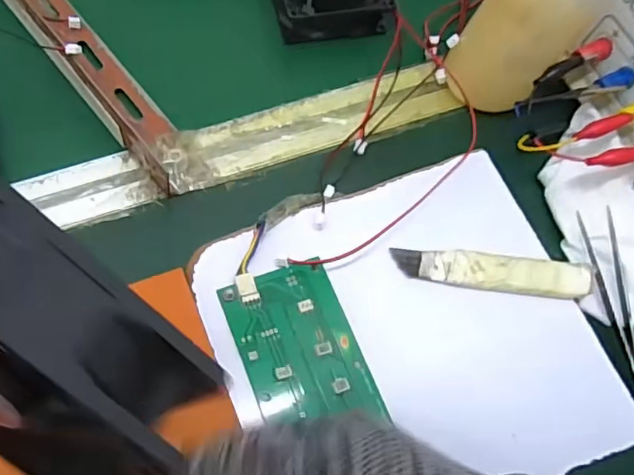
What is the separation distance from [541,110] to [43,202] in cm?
34.0

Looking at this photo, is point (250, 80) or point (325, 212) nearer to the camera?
point (325, 212)

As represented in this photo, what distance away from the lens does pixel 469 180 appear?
371 millimetres

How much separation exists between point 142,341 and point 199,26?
16.10 inches

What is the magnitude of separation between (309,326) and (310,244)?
0.051m

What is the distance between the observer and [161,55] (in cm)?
44.7

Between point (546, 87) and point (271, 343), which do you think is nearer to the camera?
point (271, 343)

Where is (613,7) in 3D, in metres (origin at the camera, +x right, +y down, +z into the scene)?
(0.176, -0.139, 0.391)

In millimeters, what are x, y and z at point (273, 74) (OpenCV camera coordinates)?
(-43, -141, 493)

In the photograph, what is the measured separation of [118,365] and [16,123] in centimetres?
39.2

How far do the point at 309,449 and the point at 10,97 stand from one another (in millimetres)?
384

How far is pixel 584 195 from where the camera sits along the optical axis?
389mm

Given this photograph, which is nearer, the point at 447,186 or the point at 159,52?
the point at 447,186

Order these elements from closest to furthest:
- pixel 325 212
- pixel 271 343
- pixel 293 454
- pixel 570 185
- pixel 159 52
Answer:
pixel 293 454 → pixel 271 343 → pixel 325 212 → pixel 570 185 → pixel 159 52

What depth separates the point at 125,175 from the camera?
1.151 feet

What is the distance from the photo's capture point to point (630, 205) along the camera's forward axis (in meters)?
0.382

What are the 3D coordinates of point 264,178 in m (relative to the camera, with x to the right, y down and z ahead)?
(-0.038, -0.038, 0.368)

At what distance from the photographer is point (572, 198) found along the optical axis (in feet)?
1.275

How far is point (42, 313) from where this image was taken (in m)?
0.092

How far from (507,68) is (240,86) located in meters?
0.216

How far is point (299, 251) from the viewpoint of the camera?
328 mm

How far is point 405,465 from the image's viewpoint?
0.169 meters

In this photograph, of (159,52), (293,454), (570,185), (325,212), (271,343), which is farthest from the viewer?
(159,52)
